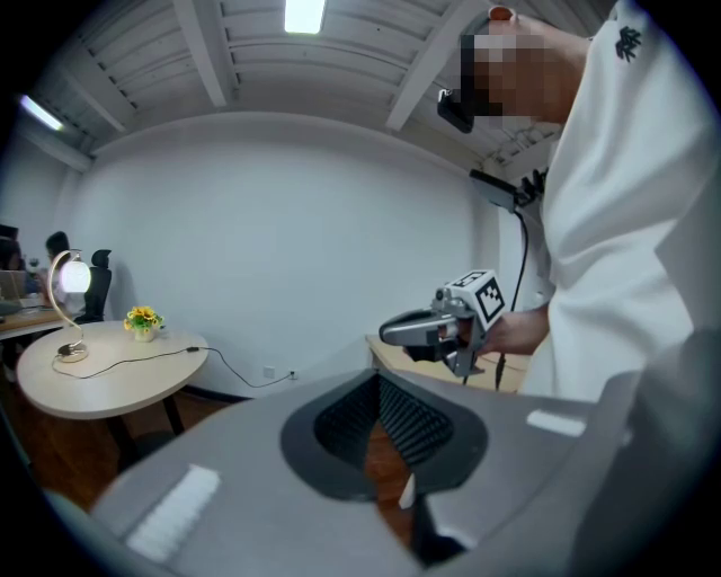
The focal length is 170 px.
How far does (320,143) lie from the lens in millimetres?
1201

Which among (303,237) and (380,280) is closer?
(303,237)

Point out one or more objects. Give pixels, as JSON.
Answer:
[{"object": "globe lamp", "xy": [72, 275]}]

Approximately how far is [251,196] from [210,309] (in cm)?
93.0

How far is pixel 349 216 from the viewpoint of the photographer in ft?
4.256

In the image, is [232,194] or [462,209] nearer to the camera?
[232,194]

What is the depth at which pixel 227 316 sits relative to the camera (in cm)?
107.9

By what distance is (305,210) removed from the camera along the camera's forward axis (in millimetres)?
1210

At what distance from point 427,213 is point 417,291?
0.748 metres

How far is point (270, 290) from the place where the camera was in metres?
1.165

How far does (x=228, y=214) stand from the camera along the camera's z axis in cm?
105.7

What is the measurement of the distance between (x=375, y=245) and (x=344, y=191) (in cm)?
51.8

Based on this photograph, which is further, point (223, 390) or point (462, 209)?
point (462, 209)

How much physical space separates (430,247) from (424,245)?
3.10 inches

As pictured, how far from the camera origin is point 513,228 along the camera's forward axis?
1576 millimetres

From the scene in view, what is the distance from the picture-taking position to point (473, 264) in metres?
1.663

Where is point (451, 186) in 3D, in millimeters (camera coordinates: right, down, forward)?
(961, -1082, 1565)

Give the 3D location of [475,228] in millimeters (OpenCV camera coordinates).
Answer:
(1290, -661, 1669)
